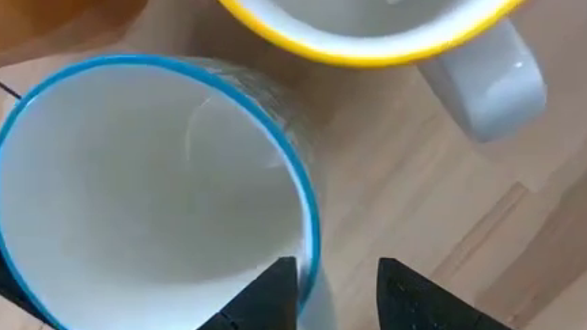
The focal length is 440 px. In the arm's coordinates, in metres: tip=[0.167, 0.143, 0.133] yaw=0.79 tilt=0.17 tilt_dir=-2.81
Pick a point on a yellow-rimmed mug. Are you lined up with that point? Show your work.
Yellow-rimmed mug: at (382, 8)
Where the gripper would land: (361, 167)
Error right in the picture ≈ 0.008 m
Error up in the picture ≈ 0.077 m
Picture right, in the arm's axes = (cos(yaw), sin(yaw)) = (cos(0.79), sin(0.79)) = (0.704, 0.710)
Picture up, in the arm's axes = (-sin(yaw), cos(yaw)) = (-0.710, 0.704)
Move = error right · picture right + error up · picture up = 0.008 · (0.704, 0.710) + 0.077 · (-0.710, 0.704) = (-0.049, 0.060) m
Goal = tip + move = (0.167, 0.143) + (-0.049, 0.060) = (0.118, 0.203) m
Distance to move = √((-0.049)² + 0.060²) = 0.077 m
Lined up (within 0.02 m)? 0.077 ≥ 0.02, so no
